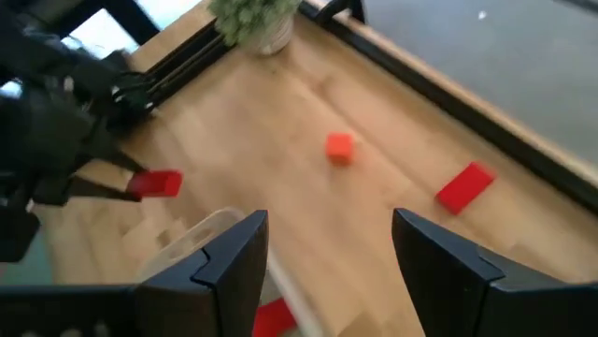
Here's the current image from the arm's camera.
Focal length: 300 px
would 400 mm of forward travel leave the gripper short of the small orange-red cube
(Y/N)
N

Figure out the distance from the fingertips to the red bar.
282 mm

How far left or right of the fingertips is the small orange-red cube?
right by 35 mm

